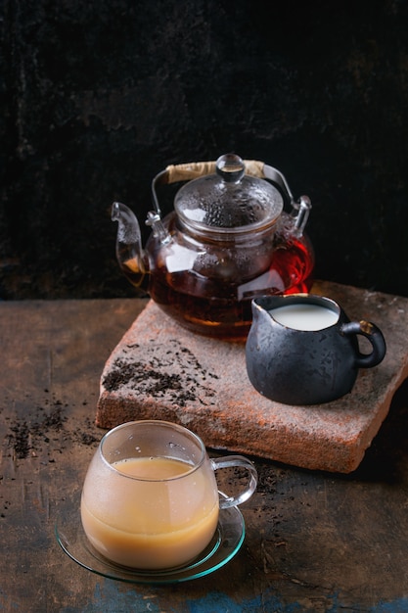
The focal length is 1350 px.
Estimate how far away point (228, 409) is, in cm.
111.0
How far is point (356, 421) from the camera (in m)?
1.092
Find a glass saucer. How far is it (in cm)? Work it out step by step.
Location: (192, 571)
Opposite edges: (65, 551), (239, 547)
Apparent span = sqrt((239 - 65)**2 + (551 - 547)**2) = 174 px
True span ~ 12.7 cm
Distance from the camera = focal length * true span / apparent span = 1350 * 12.7 / 174 = 98.5 cm
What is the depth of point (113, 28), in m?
1.236
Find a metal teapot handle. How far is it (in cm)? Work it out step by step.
Location: (249, 169)
Opposite edges: (156, 175), (308, 199)
Apparent span = sqrt((308 - 156)**2 + (199 - 175)**2) = 154 px
True span ~ 14.0 cm
Distance from the camera = focal length * true span / apparent span = 1350 * 14.0 / 154 = 122.7 cm
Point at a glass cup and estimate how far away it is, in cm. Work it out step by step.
Location: (156, 495)
Opposite edges: (85, 530), (240, 455)
Apparent span = sqrt((240 - 85)**2 + (530 - 455)**2) = 172 px
True span ~ 12.2 cm
Distance from the camera = focal length * true span / apparent span = 1350 * 12.2 / 172 = 95.8 cm
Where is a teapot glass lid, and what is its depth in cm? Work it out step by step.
Location: (228, 200)
Opposite edges: (174, 201), (282, 199)
Apparent span = sqrt((282 - 174)**2 + (201 - 199)**2) = 108 px
True span ~ 9.3 cm
Distance from the camera = focal length * true span / apparent span = 1350 * 9.3 / 108 = 116.3 cm
